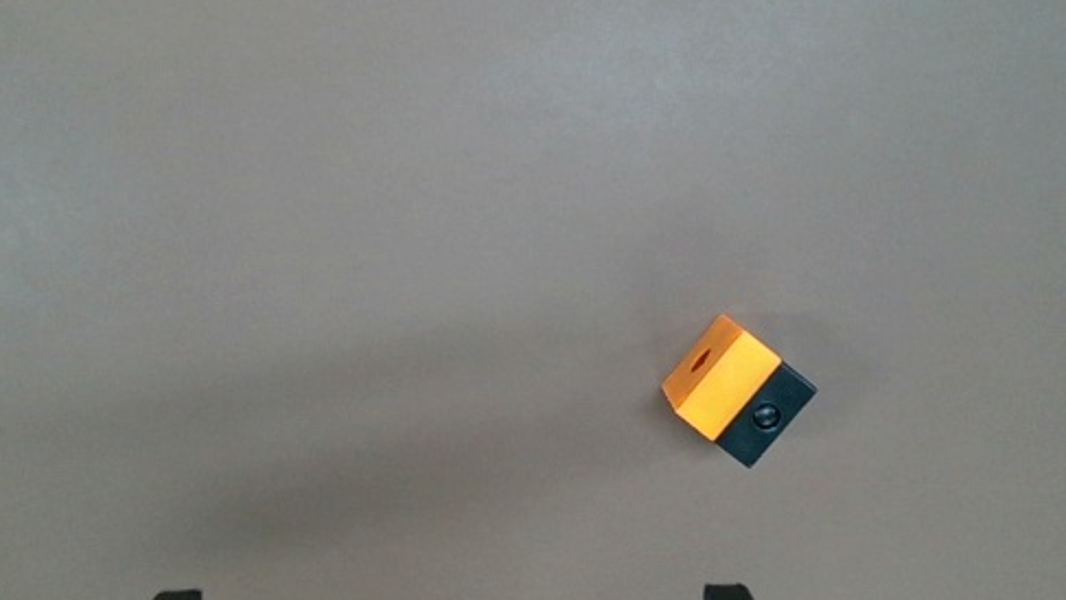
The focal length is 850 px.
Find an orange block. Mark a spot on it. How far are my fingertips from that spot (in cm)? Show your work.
Where the fingertips would meet: pixel (455, 598), depth ~ 16.4 cm
Orange block: pixel (727, 364), depth ~ 55.7 cm
Forward = object depth - fingertip depth = 55.7 - 16.4 = 39.3 cm
Right of the fingertips ~ 15.3 cm
Down from the fingertips ~ -1.1 cm
Total distance = sqrt(forward**2 + right**2 + down**2) = sqrt(39.3**2 + 15.3**2 + (-1.1)**2) = 42.2 cm
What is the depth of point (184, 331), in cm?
64.2
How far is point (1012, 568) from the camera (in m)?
0.644
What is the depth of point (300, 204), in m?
0.627
